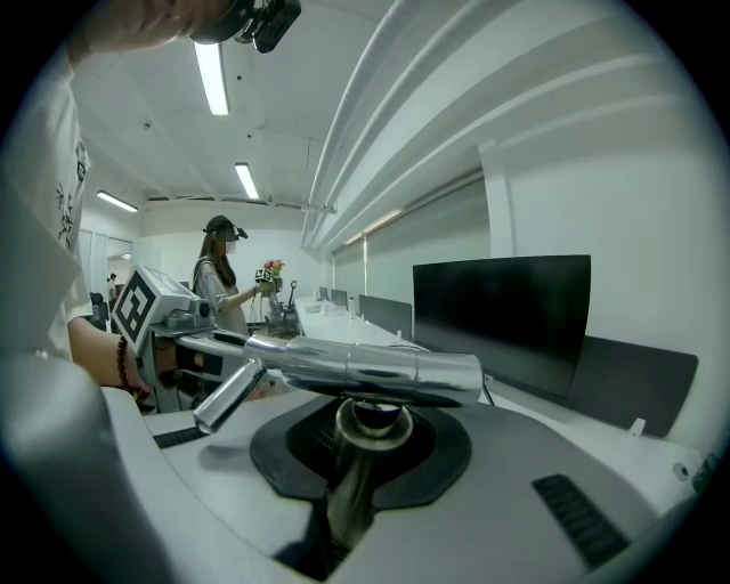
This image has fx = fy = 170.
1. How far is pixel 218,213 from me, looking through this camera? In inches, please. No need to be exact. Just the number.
130
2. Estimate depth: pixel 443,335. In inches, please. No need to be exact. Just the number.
24
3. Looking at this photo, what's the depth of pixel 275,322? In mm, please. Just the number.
2930
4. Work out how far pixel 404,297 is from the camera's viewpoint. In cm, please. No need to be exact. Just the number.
156
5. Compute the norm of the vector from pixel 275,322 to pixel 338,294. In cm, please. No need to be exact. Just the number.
152
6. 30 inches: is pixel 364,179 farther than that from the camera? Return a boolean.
True
